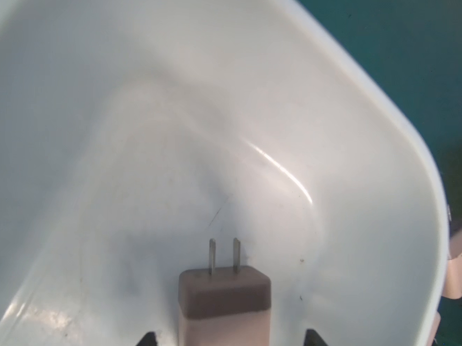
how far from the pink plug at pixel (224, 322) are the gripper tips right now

0.004 m.

